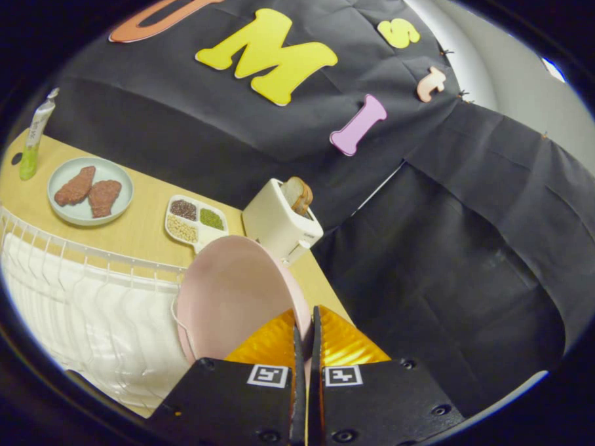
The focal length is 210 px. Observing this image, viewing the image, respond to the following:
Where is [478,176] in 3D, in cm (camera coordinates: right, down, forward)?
(75.3, -23.1, 61.4)

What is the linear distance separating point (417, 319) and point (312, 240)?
0.61 metres

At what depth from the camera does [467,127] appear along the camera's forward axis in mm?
670

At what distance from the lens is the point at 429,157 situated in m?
0.81

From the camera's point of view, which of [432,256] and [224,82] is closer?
[224,82]

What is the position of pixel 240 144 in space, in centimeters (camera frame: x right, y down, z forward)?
(-16.8, -26.3, 56.3)

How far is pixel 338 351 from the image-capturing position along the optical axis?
83mm

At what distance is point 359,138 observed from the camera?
2.328 ft

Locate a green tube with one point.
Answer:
[35,142]

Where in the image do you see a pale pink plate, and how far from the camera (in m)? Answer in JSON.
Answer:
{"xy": [231, 293], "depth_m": 0.212}

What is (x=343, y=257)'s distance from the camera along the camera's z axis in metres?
1.00

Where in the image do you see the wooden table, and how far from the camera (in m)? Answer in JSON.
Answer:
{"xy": [147, 228], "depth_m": 0.355}

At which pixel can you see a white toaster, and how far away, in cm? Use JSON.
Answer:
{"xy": [278, 224], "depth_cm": 46.1}

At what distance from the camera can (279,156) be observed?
65.0cm

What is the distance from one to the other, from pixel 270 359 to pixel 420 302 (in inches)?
32.42

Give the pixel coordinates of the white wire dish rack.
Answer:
(95,300)

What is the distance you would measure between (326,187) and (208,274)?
2.246 ft

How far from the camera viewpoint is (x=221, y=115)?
470 millimetres

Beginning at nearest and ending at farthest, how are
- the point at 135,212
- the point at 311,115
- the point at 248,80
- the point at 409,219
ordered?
the point at 135,212, the point at 248,80, the point at 311,115, the point at 409,219

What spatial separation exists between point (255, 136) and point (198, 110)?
0.645 feet

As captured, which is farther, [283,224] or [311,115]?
[311,115]

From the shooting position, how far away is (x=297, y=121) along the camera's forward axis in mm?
578
